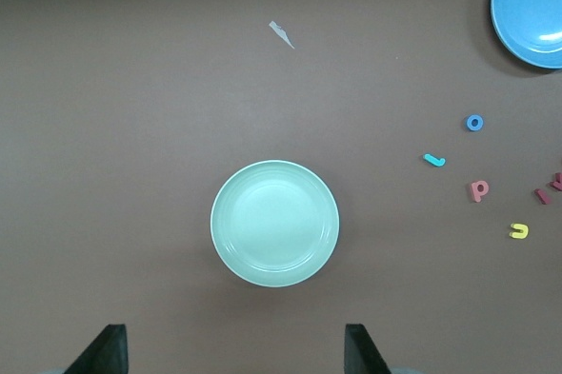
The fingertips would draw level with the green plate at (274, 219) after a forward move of 0.425 m.
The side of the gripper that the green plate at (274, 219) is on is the right.
